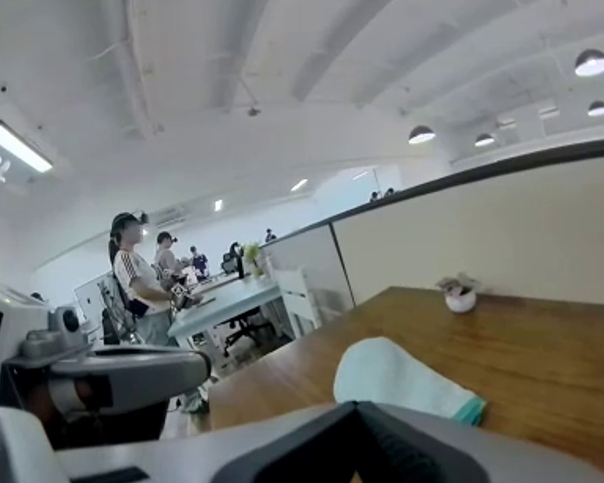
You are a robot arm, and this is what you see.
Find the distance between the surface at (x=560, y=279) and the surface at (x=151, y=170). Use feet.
15.0 feet
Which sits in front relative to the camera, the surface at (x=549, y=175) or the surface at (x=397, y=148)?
the surface at (x=549, y=175)
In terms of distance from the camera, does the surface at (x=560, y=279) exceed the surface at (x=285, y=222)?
nope
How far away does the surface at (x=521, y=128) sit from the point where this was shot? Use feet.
11.8 feet
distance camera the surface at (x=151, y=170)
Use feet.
11.9 feet
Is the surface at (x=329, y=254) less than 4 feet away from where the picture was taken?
yep
